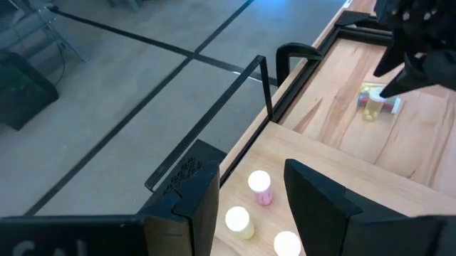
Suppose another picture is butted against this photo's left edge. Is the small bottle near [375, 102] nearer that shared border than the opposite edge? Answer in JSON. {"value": "no"}
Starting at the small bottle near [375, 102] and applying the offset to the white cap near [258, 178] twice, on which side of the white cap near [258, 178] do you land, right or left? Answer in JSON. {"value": "left"}
